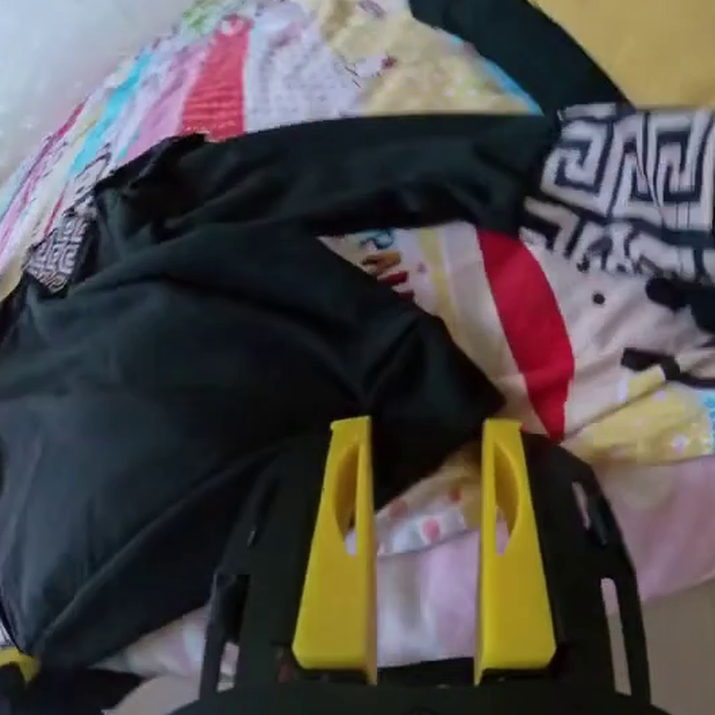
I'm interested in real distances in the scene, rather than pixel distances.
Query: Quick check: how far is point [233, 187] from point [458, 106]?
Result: 171 mm
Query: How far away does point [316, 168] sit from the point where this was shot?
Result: 248 mm
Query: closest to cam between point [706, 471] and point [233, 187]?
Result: Point [706, 471]
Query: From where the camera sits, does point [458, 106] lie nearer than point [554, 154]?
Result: No
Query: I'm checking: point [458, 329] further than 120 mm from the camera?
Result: Yes
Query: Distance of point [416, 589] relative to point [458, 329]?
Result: 116 mm
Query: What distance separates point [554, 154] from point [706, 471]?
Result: 171 mm
